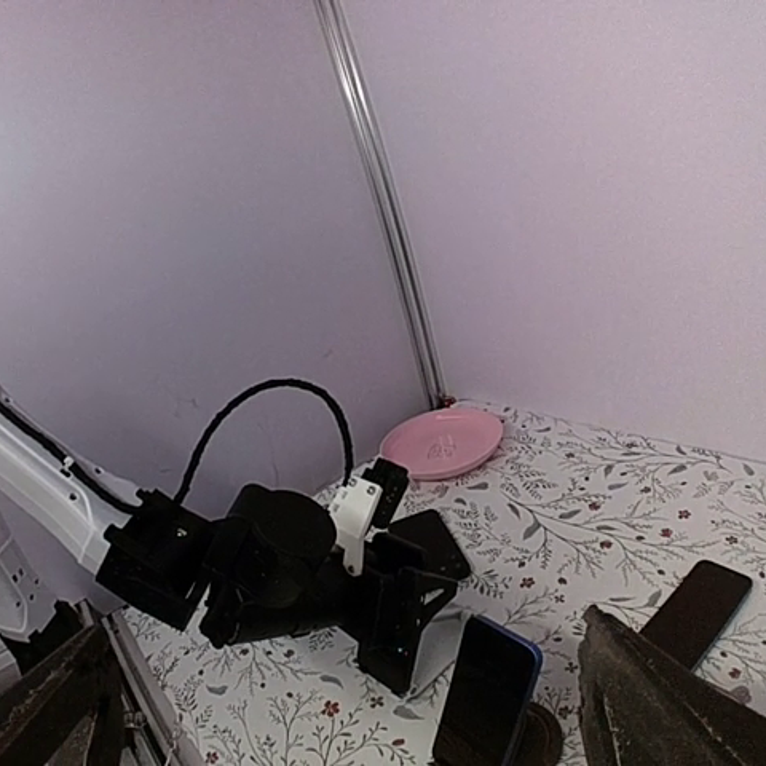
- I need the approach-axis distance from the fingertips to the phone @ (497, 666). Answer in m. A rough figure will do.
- 0.16 meters forward.
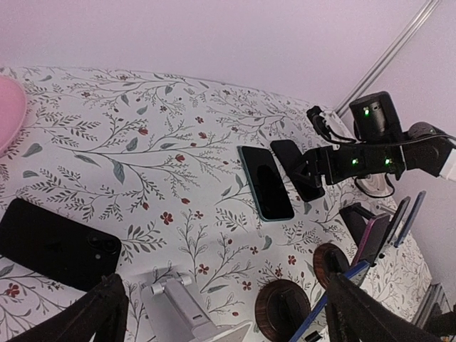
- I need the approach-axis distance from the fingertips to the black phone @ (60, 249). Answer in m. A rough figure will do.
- 0.09 meters forward.
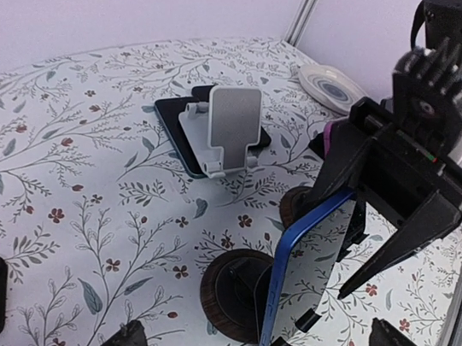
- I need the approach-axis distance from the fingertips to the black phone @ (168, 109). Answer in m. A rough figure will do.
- 0.32 meters forward.
